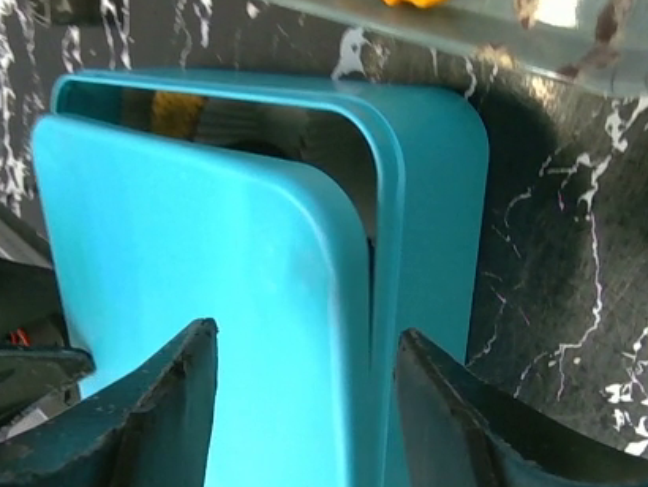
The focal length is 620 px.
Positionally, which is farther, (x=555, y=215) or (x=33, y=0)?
(x=33, y=0)

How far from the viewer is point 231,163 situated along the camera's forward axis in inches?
7.32

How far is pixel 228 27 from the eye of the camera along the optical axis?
0.28m

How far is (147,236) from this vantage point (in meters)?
0.23

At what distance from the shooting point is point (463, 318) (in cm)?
22.3

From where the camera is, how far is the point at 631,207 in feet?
0.60

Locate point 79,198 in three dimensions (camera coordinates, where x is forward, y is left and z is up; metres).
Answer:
(0.256, 0.102, 0.019)

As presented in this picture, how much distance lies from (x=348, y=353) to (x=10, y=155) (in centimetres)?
37.8

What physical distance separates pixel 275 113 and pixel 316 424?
0.405 feet

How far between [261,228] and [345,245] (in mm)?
28

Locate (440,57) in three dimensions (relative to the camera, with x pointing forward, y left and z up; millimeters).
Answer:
(213, -39, 63)

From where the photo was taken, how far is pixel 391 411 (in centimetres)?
19.4

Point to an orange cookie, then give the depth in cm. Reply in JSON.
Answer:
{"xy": [177, 113], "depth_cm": 27.9}

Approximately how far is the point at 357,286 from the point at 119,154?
0.11m

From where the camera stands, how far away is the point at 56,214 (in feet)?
0.91

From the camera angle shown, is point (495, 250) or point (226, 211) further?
point (495, 250)

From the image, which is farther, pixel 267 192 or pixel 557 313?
pixel 557 313

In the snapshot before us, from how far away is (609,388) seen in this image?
0.20m
